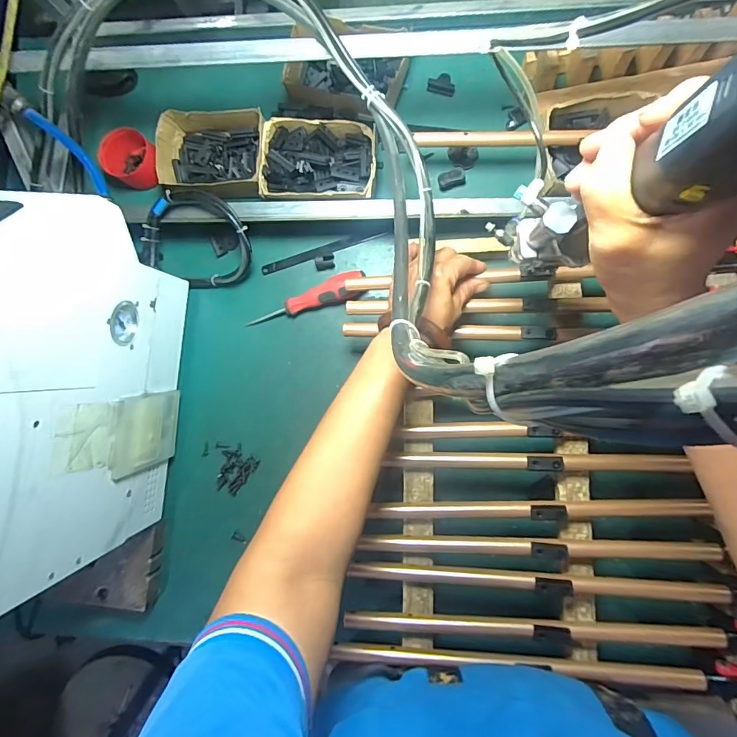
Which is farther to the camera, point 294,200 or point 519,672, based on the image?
point 294,200

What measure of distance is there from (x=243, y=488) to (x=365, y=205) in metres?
0.384

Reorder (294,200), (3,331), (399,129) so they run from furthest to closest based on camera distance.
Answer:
(294,200) > (399,129) > (3,331)

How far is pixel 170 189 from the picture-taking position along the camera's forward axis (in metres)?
0.508

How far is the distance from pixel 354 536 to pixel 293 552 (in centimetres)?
5.3

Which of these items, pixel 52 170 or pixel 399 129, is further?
pixel 52 170

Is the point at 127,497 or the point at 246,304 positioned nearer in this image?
the point at 127,497

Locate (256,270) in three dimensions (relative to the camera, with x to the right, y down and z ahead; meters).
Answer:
(-0.147, -0.133, 0.573)

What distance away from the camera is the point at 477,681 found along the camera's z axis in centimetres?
42.7

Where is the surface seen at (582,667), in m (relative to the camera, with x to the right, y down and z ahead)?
(0.214, 0.293, 0.479)

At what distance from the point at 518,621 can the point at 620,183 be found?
459 millimetres

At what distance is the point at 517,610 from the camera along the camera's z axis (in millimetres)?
506

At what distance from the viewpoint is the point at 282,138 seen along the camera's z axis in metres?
0.522

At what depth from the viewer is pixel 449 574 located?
0.511 m

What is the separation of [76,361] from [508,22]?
2.077 ft

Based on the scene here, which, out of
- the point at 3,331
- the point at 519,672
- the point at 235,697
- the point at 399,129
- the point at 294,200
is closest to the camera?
the point at 235,697

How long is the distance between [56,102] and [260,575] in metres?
0.541

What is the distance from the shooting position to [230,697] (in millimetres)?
252

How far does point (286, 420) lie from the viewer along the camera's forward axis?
22.69 inches

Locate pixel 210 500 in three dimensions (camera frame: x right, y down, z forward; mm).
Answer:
(-200, 161, 590)

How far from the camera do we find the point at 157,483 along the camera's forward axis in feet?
1.846

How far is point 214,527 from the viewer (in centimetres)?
59.6

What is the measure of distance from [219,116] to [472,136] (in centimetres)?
31.4
